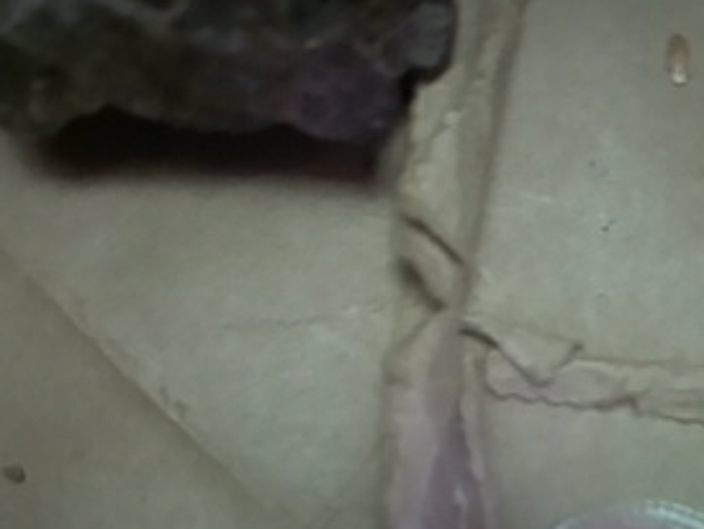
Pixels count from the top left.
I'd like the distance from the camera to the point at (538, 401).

7.0 centimetres

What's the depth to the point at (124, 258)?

7.7 centimetres

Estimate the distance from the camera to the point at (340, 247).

7.6 centimetres

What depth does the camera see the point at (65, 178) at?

8.0 centimetres

